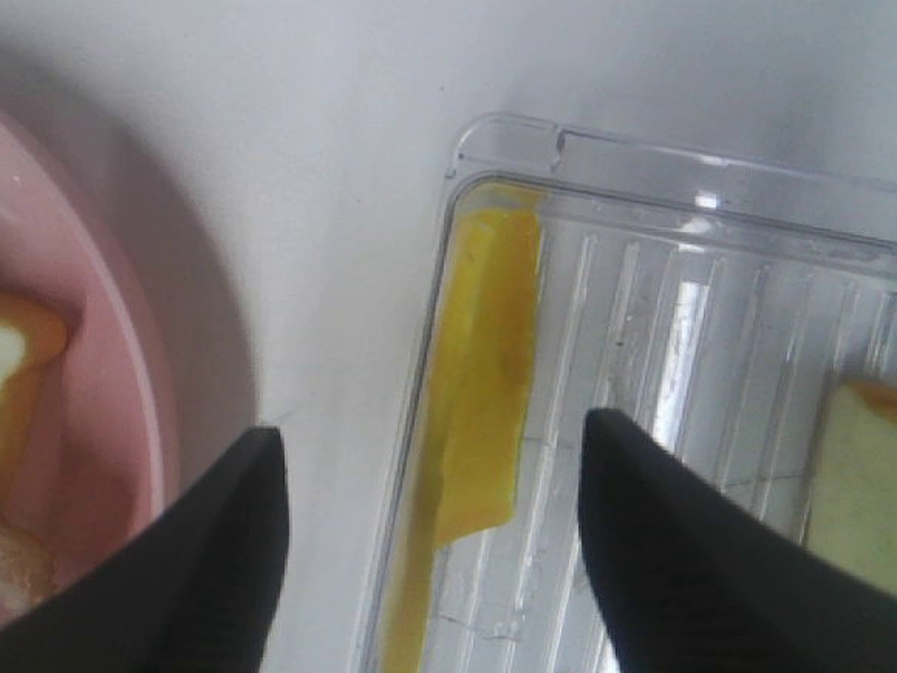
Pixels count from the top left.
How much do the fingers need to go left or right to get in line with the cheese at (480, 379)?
1.5 centimeters to the right.

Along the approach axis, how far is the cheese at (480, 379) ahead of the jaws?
5.3 centimeters.

